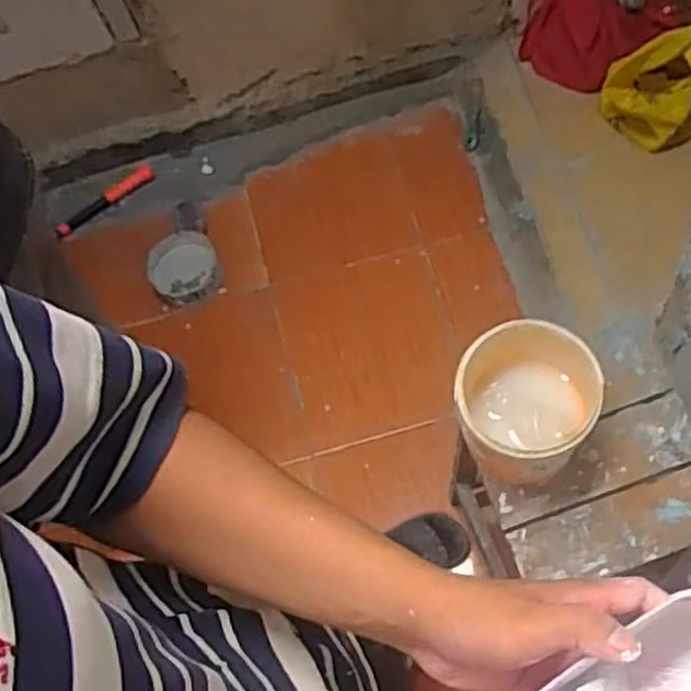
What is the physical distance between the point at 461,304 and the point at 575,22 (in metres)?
0.716

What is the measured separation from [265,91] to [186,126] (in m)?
0.186

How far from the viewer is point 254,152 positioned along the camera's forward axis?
1916mm

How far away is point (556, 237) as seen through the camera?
169.7 cm

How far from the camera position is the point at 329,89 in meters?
1.855

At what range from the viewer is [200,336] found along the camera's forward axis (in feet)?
5.726

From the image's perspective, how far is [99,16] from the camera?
1.599 metres

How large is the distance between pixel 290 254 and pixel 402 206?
0.264m

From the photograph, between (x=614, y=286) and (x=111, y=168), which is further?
(x=111, y=168)

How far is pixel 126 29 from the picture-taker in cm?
163.5

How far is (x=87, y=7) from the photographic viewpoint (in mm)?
1577

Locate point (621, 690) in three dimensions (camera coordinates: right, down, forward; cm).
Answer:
(15.0, 18.8, 39.0)

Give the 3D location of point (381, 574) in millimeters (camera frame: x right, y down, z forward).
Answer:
(20, 125, 417)

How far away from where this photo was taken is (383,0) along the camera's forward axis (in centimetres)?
174.2

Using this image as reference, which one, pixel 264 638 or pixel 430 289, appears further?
pixel 430 289

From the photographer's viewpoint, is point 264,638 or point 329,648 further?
point 329,648

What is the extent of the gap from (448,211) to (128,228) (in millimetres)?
697

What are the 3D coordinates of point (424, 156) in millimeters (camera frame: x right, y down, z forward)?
(184, -413, 1819)

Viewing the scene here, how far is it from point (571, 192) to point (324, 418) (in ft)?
2.368

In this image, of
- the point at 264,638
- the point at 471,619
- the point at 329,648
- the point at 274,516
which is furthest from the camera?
the point at 329,648

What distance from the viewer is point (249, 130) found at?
1.884m

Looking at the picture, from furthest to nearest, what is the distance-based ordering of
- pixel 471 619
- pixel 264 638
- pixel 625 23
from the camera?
pixel 625 23, pixel 264 638, pixel 471 619

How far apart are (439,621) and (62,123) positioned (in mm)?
1592
